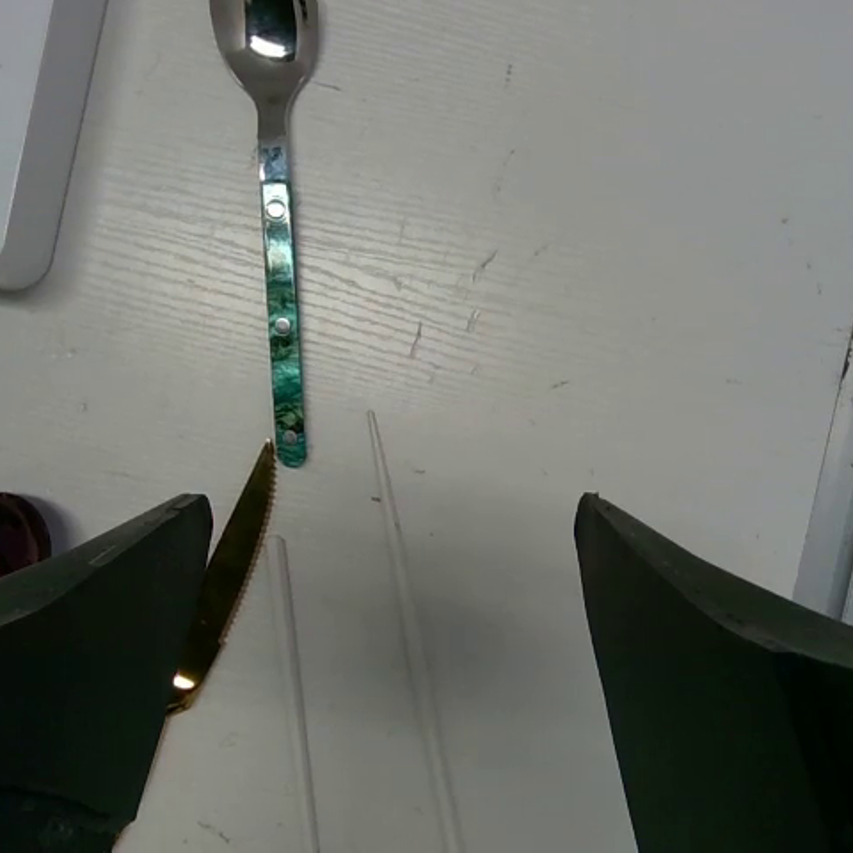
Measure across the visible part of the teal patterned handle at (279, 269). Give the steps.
Real span ≈ 13.3 cm
Endpoints: (272, 141), (292, 466)
Apparent span = √((292 − 272)² + (466 − 141)²) = 326 px
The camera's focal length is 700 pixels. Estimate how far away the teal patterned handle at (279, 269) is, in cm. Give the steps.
Distance from the camera = focal length × real span / apparent span = 700 × 13.3 / 326 = 28.6 cm
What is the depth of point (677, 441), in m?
0.303
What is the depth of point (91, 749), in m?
0.098
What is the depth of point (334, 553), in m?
0.297
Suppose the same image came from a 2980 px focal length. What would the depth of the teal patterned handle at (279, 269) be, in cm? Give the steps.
Distance from the camera = focal length × real span / apparent span = 2980 × 13.3 / 326 = 121.6 cm
